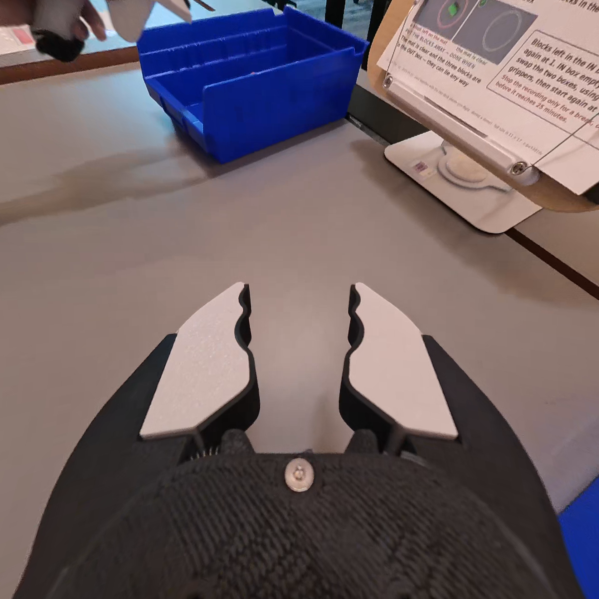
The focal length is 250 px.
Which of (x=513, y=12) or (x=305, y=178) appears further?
(x=305, y=178)

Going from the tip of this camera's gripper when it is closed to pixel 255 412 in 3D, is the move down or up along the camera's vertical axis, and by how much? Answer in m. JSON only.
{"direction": "down", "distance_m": 0.043}

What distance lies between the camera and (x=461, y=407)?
67mm

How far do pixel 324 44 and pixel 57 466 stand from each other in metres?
0.663

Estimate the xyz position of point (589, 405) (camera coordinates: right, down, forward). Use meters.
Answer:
(0.269, 0.098, 0.233)

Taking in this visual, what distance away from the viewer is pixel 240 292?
11.6cm

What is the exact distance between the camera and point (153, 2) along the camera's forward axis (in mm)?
229

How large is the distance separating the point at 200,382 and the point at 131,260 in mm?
281

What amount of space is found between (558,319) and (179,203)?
1.564ft

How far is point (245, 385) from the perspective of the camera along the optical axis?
0.238ft

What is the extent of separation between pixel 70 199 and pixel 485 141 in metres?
0.496

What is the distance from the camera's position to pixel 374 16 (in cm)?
181.9

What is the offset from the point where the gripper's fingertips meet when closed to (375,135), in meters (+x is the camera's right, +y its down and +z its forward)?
(0.136, -0.287, 0.307)

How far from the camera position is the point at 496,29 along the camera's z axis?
245mm

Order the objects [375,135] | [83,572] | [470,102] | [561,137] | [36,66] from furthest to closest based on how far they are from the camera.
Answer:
[36,66] > [375,135] > [470,102] > [561,137] > [83,572]

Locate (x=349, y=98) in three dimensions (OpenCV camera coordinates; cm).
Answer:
(8.7, -35.4, 44.1)

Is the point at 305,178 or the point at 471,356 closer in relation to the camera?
the point at 471,356

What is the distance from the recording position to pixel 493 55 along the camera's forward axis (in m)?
0.248

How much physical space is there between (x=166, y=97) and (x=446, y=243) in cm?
45.6

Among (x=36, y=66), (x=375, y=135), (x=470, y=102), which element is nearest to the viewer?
(x=470, y=102)

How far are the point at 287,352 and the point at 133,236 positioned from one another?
240mm

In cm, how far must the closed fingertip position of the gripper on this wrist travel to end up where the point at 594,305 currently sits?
36.8

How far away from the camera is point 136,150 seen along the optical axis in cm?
39.4

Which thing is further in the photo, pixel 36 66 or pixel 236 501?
pixel 36 66

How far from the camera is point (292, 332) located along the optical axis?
256 millimetres

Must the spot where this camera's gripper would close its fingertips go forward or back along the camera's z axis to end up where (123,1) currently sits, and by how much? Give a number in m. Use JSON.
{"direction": "forward", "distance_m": 0.081}

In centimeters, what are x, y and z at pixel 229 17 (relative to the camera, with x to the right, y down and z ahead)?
(-11.7, -47.1, 41.9)
